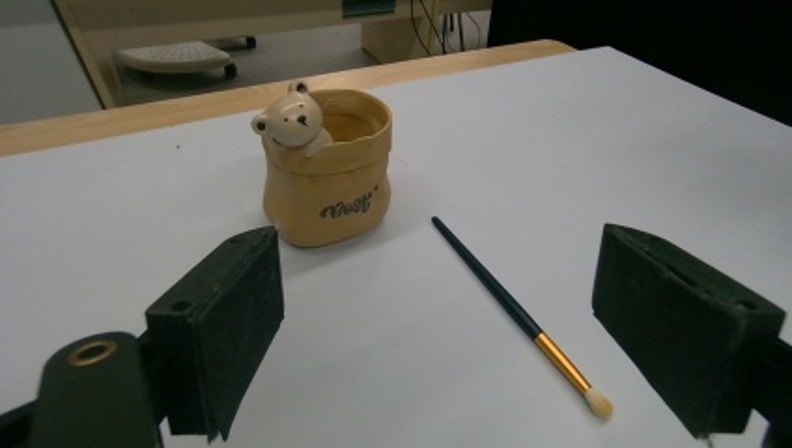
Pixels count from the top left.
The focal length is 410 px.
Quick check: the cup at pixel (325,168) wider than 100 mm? no
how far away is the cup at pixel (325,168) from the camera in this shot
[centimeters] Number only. 22.6
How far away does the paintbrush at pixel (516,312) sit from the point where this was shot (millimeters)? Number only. 236
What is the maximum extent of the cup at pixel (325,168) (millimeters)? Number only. 100
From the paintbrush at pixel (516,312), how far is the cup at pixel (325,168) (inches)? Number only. 5.4
